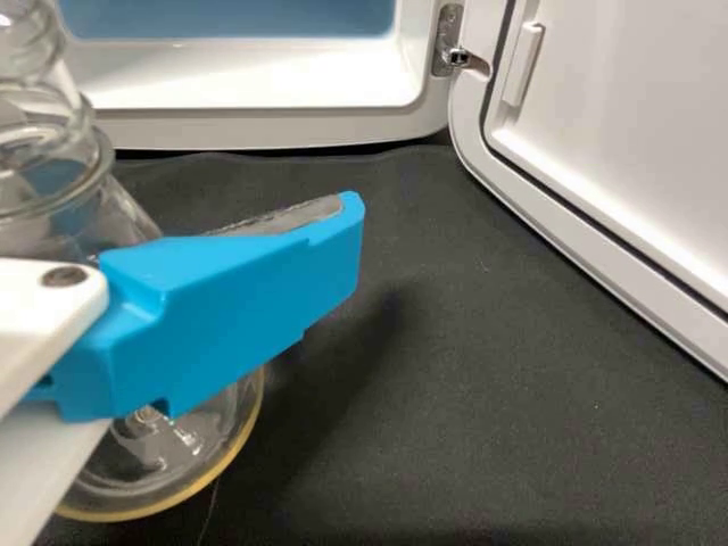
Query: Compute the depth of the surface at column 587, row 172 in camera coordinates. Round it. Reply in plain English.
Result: The camera is 9 inches from the surface at column 587, row 172.
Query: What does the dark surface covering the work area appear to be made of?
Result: It appears to be made of black fabric.
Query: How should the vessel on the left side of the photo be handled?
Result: It should be gripped gently and kept upright, as it appears to be fragile glass.
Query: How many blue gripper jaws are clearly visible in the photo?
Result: One blue jaw
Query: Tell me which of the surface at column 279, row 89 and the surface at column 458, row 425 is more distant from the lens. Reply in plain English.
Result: The surface at column 279, row 89 is deeper.
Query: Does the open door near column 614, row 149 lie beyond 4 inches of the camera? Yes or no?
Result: Yes
